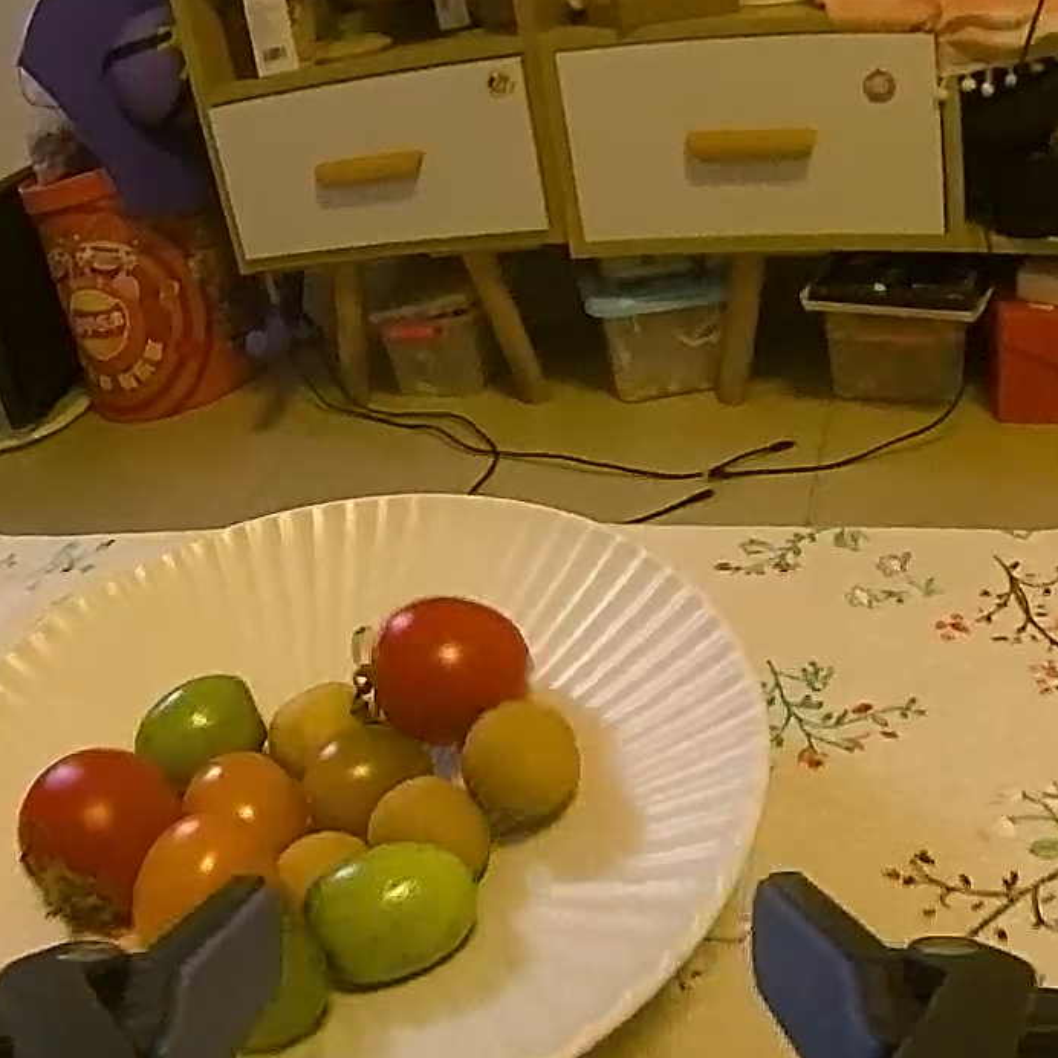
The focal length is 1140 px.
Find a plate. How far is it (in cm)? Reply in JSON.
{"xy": [597, 905], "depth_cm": 22.1}
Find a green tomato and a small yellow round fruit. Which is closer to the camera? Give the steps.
Green tomato: at (392, 913), depth ≈ 22.0 cm
Small yellow round fruit: at (427, 809), depth ≈ 24.3 cm
Depths: 22.0 < 24.3
Closer: green tomato
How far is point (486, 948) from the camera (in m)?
0.227
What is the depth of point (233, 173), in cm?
115.6
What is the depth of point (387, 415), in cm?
129.5
